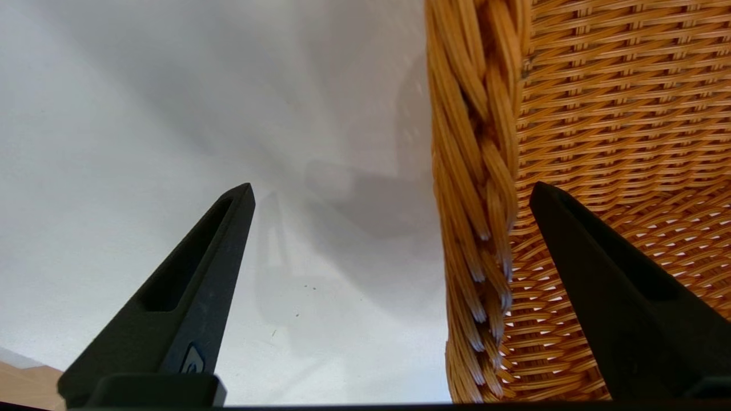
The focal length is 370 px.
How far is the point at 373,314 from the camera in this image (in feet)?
0.675

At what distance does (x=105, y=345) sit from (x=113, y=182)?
95 mm

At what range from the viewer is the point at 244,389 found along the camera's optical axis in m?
0.210

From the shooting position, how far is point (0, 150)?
12.3 centimetres

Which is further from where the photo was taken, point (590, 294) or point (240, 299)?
point (240, 299)

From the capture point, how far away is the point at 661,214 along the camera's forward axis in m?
0.181

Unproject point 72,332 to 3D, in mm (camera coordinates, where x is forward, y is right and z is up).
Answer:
(164, -135, -55)

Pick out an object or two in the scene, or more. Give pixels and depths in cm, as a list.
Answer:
- orange basket (616, 97): 14.9 cm
- white table (171, 114): 13.1 cm

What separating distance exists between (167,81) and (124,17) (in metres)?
0.021

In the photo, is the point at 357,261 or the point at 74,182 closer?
the point at 74,182

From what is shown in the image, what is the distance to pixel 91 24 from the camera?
0.113 metres

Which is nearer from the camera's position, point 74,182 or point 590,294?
point 590,294

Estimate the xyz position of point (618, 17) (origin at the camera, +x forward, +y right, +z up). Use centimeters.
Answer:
(13.3, 9.1, 7.0)

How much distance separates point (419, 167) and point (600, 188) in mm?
87

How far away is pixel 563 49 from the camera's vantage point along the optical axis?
135 mm

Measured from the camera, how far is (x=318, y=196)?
0.161 meters

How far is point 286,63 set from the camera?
0.432 ft

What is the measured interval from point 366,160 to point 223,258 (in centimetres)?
8.3
